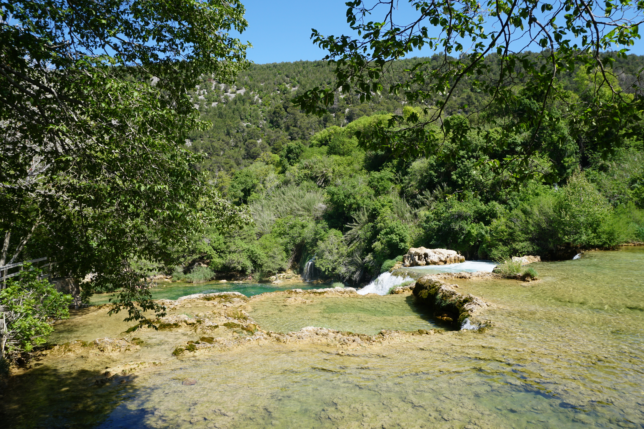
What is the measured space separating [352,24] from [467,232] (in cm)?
1852

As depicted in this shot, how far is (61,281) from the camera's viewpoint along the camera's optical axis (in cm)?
1193

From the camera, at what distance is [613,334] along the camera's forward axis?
21.4 ft

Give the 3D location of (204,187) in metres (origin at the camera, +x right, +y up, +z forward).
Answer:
(-1.82, 0.42, 5.47)

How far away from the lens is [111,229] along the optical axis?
4156 mm

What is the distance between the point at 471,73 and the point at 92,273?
5.71 meters

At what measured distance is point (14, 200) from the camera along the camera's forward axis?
3.98m

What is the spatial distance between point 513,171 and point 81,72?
4.93m

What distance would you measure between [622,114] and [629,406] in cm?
344

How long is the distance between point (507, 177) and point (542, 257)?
630 inches

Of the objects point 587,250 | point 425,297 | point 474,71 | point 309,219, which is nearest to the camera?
point 474,71

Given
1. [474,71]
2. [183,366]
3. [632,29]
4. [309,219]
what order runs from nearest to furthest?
[632,29] → [474,71] → [183,366] → [309,219]

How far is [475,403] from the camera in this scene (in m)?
4.39

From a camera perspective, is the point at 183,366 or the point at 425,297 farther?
the point at 425,297

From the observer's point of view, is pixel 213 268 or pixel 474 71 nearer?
pixel 474 71

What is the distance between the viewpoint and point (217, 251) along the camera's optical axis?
86.2 ft

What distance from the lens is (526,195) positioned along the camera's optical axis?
2128 cm

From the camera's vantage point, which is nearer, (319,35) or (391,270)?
(319,35)

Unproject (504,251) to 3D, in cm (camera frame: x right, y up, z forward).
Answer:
(950, -195, 1836)

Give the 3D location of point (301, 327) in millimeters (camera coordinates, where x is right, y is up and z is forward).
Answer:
(-570, -3102, 9625)

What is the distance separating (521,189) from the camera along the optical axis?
20.4 meters

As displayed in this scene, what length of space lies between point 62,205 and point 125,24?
9.30ft

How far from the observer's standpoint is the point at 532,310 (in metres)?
8.69
